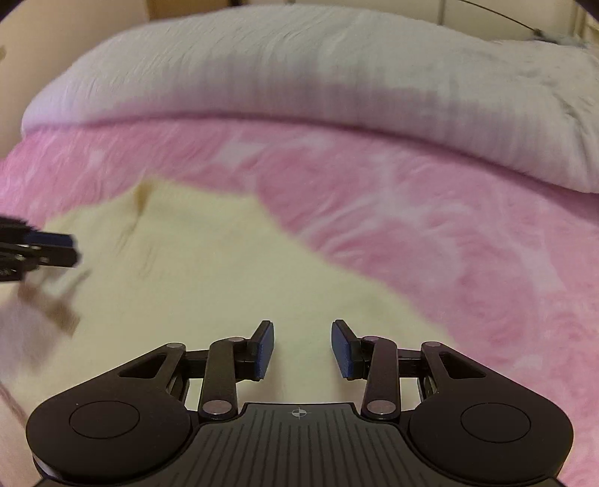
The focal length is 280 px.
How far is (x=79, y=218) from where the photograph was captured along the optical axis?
206 millimetres

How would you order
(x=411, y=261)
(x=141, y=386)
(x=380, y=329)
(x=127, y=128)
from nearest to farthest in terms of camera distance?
(x=141, y=386) → (x=380, y=329) → (x=411, y=261) → (x=127, y=128)

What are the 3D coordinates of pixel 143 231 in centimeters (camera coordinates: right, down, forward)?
(-12.4, -2.5, 19.8)

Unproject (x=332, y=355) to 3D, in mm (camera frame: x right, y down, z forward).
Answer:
(18, 52, 151)

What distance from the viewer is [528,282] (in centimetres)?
17.4

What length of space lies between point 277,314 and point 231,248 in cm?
5.9

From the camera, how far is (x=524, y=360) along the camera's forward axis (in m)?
0.140

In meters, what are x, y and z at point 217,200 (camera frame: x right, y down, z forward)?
(-0.066, -0.050, 0.216)

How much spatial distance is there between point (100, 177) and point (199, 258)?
0.181m

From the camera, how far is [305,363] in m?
0.148

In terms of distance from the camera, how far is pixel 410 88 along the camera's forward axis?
23.3 centimetres

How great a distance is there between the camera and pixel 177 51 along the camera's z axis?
0.912 ft

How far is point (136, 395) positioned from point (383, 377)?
6.6cm

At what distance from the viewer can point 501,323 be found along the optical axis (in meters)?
0.157

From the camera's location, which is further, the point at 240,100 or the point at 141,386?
the point at 240,100

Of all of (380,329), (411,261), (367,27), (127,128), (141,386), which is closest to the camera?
(141,386)

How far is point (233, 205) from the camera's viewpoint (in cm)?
21.3

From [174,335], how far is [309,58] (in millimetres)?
296

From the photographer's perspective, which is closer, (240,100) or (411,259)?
(411,259)

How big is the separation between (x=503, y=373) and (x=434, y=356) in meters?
0.114

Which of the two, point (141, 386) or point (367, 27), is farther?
point (367, 27)

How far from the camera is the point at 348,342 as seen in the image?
0.343 ft

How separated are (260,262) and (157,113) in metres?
0.293
